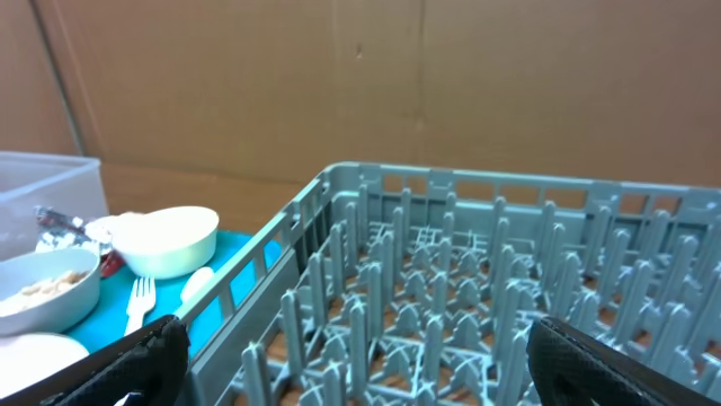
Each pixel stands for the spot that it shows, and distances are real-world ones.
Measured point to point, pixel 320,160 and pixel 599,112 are 44.2 centimeters apart.
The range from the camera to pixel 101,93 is 82.3 centimeters.
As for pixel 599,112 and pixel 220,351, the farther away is pixel 599,112.
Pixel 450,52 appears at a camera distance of 53.3 centimeters.
